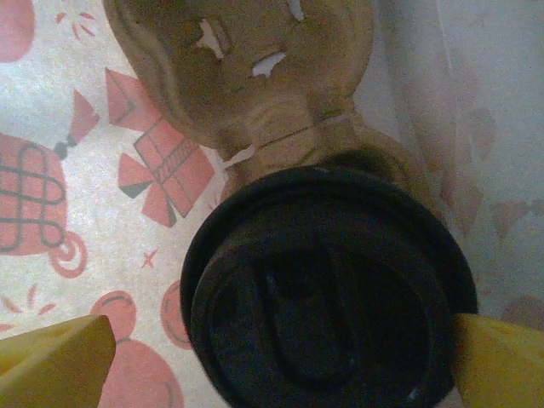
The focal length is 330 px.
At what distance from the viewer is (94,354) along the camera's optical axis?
0.085 m

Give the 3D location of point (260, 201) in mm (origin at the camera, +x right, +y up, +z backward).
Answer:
(-4, 1, -106)

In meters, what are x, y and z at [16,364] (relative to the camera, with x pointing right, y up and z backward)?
(-0.051, -0.032, -0.066)

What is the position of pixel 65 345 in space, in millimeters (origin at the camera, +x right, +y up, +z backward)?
(-47, -32, -74)

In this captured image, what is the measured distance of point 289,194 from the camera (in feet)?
0.339

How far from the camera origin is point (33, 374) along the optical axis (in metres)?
0.065

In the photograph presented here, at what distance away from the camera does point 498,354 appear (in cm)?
7.2

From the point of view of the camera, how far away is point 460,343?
0.087m

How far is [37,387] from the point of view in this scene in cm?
6.5

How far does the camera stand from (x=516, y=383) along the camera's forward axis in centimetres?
6.7

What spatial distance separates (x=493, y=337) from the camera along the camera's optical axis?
0.074 metres

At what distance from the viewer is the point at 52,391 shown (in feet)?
0.228
